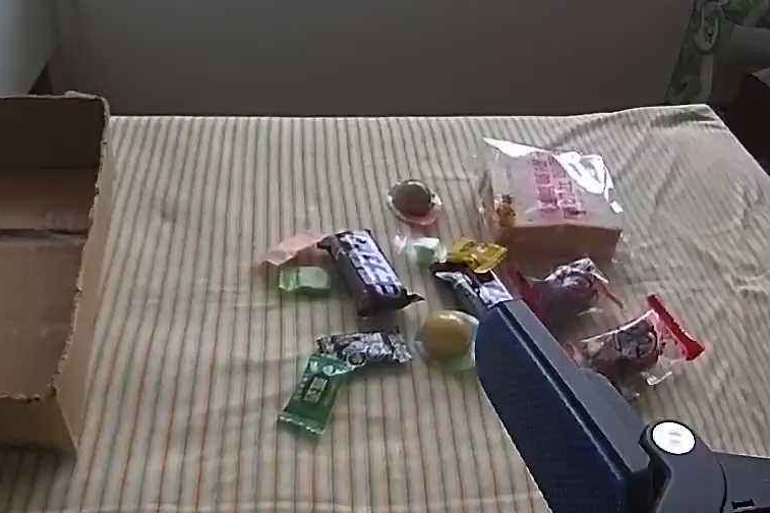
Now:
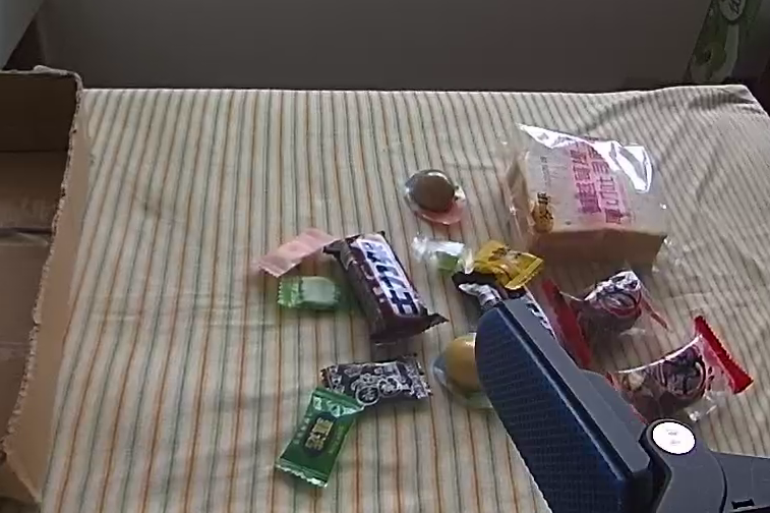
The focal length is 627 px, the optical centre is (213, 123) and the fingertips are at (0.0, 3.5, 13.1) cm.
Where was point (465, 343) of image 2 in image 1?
[439, 319]
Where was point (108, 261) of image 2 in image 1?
[131, 256]
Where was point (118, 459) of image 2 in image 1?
[143, 415]
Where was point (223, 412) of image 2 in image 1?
[233, 376]
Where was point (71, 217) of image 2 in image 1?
[101, 217]
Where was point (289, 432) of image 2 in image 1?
[289, 390]
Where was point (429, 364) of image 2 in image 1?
[410, 337]
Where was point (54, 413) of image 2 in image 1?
[87, 378]
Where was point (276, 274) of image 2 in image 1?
[276, 264]
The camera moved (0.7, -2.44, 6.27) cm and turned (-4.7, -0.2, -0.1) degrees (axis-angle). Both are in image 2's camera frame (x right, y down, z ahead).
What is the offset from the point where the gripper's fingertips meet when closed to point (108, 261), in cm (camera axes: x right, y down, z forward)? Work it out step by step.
Match in image 1: (131, 256)
Lens distortion: small
Without the rotation = (131, 256) rotated by (4.7, 0.2, 0.1) degrees = (134, 203)
Disparity in y = 203 - 261 = -58 px
Pixels from centre = 203 - 123 = 80 px
Depth = (focal length × move down - pixels from centre × move ahead) / disparity = (627 × (-2.44) - 80 × 6.27) / (-58) = (-1529.88 - 501.6) / (-58) = -2031.48 / (-58) = 35.0 cm
Right of the camera ≈ -6.0 cm
Down from the camera ≈ 7.9 cm
Offset = (right, down, depth) - fingertips = (-6.0, 7.9, 35.0) - (0.0, 3.5, 13.1) = (-6.0, 4.4, 21.9) cm
Between the fingers? no
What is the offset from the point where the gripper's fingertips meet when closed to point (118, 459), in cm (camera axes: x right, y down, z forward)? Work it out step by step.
Match in image 1: (143, 415)
Lens distortion: too large to triangulate
Depth ≈ 25.2 cm
Right of the camera ≈ -4.3 cm
Down from the camera ≈ 15.1 cm
Offset = (right, down, depth) - fingertips = (-4.3, 15.1, 25.2) - (0.0, 3.5, 13.1) = (-4.3, 11.6, 12.1) cm
Between the fingers? no
